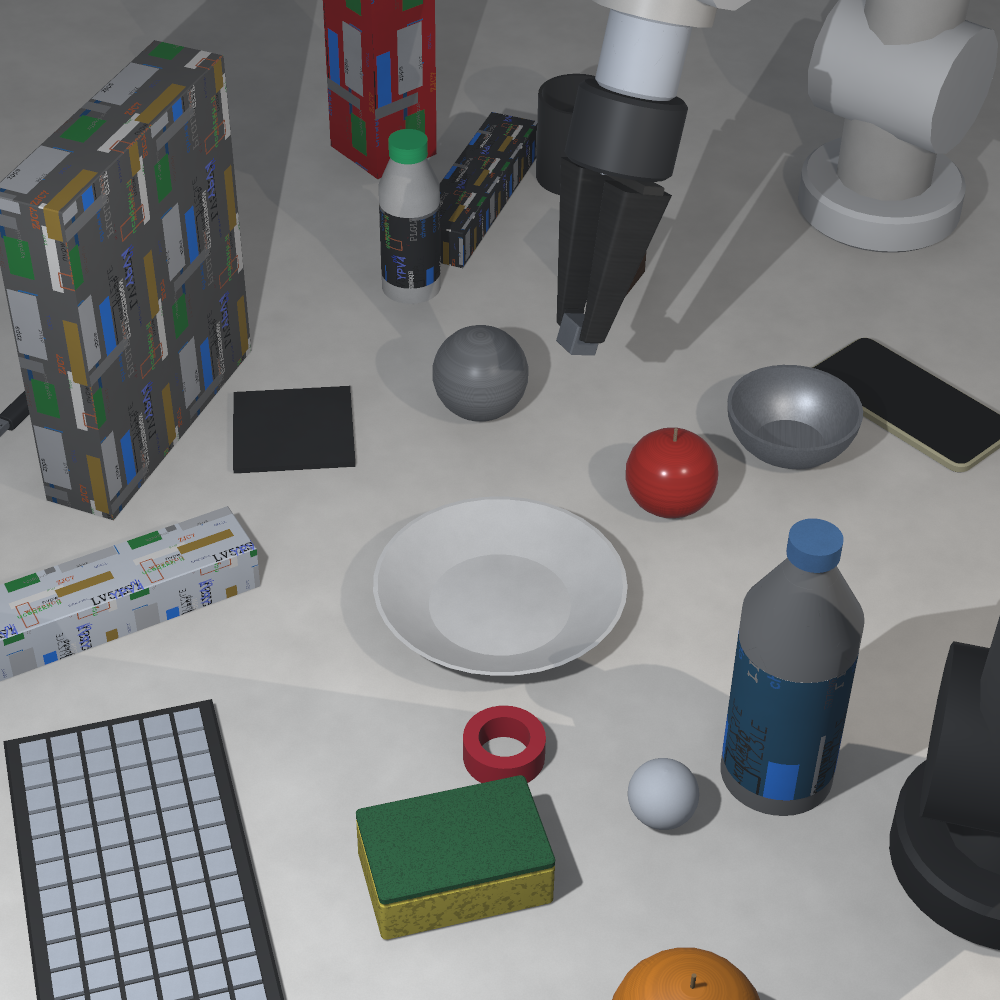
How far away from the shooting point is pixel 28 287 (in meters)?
1.234

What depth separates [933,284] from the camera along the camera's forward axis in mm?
1576

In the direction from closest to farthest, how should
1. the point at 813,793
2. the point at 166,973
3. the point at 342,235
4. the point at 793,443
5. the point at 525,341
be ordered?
the point at 166,973 → the point at 813,793 → the point at 793,443 → the point at 525,341 → the point at 342,235

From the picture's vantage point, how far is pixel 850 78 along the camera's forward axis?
1.540 meters

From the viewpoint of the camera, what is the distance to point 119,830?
1132mm

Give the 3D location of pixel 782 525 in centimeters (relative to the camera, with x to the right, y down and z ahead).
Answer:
(20.0, 1.8, 135.9)

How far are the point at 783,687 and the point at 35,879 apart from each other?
1.455 feet

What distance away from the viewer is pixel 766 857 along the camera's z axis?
1.144 meters

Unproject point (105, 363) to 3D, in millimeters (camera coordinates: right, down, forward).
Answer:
(-263, -91, 1282)

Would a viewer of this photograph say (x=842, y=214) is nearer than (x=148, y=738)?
No

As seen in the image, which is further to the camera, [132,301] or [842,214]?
[842,214]

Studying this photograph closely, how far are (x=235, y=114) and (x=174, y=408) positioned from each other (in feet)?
1.512

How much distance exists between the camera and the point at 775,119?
176.4 centimetres

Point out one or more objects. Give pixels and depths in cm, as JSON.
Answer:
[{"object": "sponge", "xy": [454, 856], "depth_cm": 109.2}, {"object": "phone", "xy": [916, 405], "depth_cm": 144.7}]

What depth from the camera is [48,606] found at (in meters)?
1.240

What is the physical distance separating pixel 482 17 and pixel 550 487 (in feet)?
2.285

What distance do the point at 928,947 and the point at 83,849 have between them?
1.610 ft

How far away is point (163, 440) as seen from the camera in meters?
1.394
